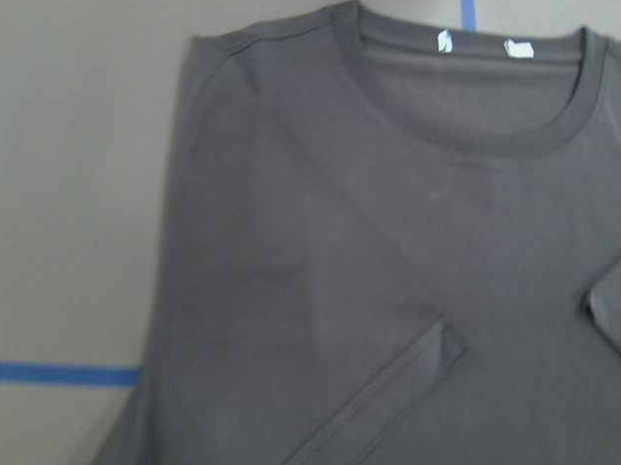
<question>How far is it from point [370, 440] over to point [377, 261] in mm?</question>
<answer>96</answer>
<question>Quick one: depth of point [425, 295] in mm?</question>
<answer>266</answer>
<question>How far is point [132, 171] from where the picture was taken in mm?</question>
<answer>265</answer>
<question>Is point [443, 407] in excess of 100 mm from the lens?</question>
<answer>Yes.</answer>
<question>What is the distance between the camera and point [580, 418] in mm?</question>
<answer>258</answer>
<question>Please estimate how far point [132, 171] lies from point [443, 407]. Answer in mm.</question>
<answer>218</answer>
